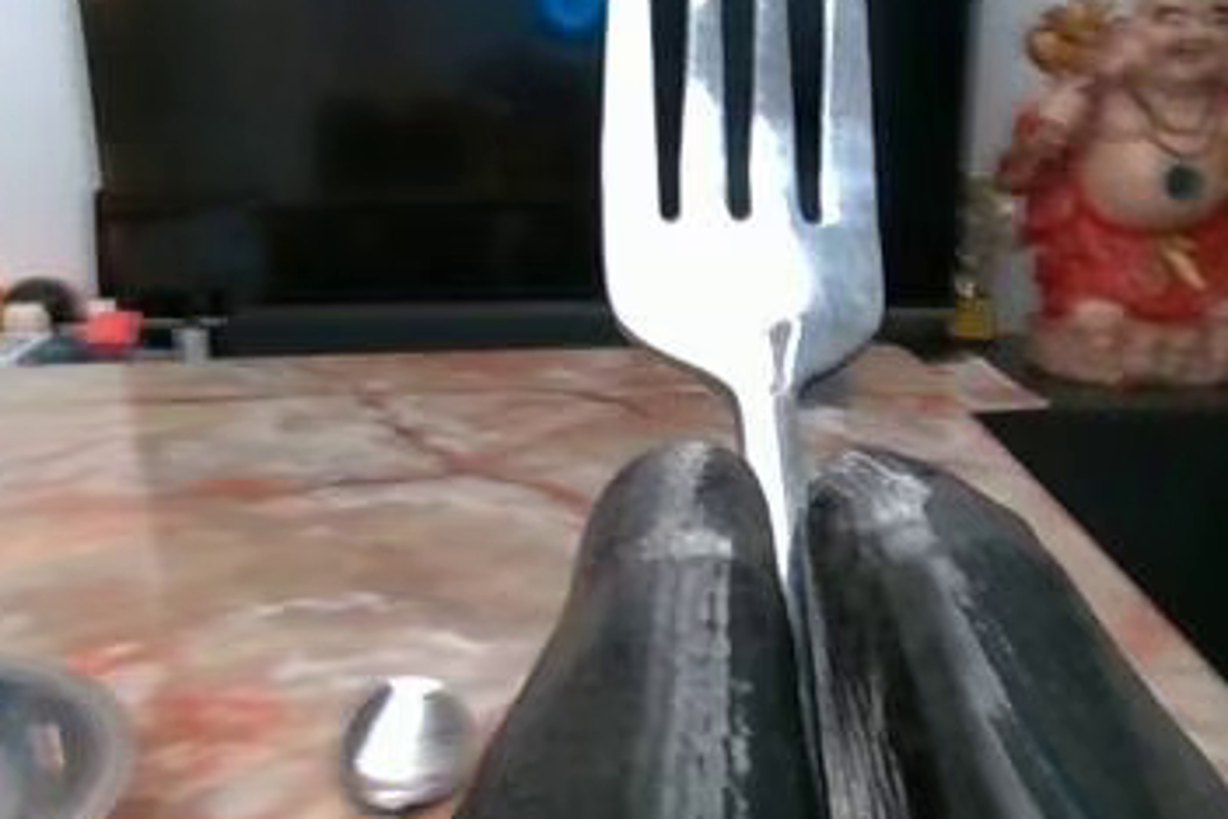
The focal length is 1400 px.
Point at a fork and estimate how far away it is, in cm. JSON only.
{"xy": [760, 302], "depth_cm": 11.7}
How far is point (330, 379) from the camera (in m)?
0.968
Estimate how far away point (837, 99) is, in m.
0.125
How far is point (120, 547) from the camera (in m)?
0.629
